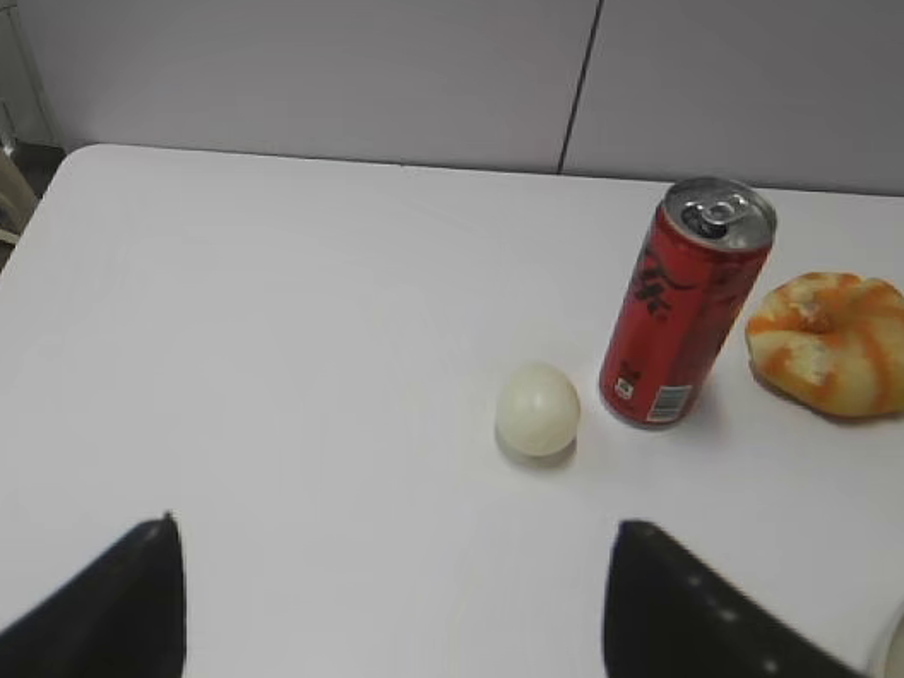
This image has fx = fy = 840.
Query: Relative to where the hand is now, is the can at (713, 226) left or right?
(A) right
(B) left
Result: A
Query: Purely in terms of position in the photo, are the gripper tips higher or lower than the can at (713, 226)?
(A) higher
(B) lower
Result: B
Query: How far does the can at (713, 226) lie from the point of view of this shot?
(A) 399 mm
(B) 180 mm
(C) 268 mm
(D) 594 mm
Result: A
